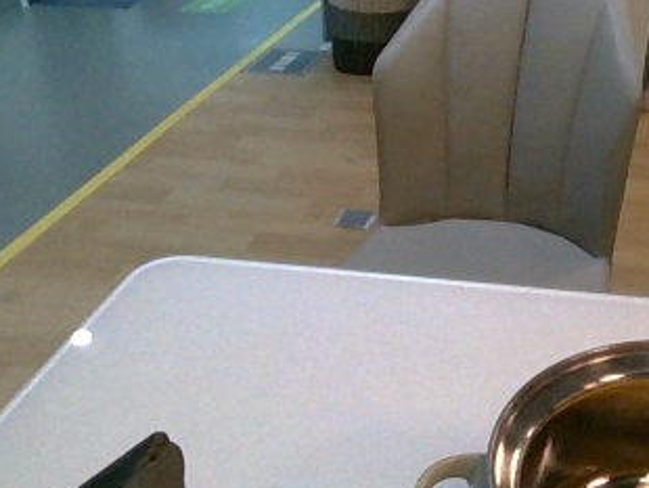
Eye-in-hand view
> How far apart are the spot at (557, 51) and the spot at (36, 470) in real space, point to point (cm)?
About 110 centimeters
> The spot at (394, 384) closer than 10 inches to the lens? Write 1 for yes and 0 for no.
0
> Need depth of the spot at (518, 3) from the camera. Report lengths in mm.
About 1434 millimeters
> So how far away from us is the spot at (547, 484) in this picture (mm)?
About 457 millimeters
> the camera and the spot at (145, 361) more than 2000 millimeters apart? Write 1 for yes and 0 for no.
0
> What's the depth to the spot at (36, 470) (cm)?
About 64 centimeters
